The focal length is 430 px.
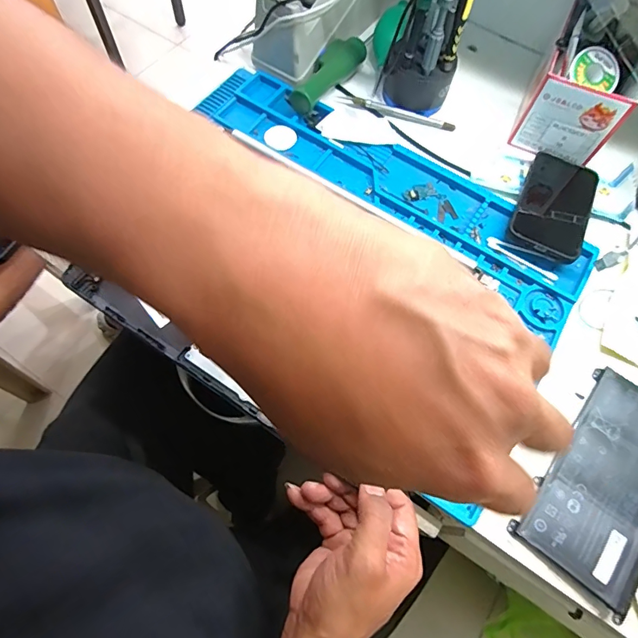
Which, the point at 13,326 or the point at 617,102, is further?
the point at 13,326

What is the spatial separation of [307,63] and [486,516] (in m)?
0.525

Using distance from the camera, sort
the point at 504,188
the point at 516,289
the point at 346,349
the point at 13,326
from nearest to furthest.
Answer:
the point at 346,349 → the point at 516,289 → the point at 504,188 → the point at 13,326

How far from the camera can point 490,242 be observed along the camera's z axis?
457mm

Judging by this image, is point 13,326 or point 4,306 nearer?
point 4,306

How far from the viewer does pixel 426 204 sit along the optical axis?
477 mm

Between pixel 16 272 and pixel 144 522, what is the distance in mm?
473

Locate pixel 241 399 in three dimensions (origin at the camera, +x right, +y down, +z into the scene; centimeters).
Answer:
(-6.6, 6.9, 36.5)

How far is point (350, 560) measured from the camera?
0.291 meters

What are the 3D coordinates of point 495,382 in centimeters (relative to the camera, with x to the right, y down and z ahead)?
(5.1, 1.8, 12.5)

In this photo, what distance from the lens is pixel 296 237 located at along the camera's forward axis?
11.5cm

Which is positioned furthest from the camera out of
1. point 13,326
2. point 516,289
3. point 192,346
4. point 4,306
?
point 13,326

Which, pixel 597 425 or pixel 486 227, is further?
pixel 486 227

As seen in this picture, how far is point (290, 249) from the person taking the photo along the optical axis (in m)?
0.114

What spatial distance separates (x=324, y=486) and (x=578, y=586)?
0.208m

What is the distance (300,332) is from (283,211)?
0.033 metres

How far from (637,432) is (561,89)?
347mm

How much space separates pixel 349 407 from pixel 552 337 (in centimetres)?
36.9

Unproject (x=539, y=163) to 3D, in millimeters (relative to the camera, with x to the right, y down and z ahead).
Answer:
(271, -191, 524)

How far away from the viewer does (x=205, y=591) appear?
307 millimetres

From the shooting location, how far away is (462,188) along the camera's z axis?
48.3cm

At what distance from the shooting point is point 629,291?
0.443 m

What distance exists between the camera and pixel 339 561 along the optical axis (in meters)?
0.297
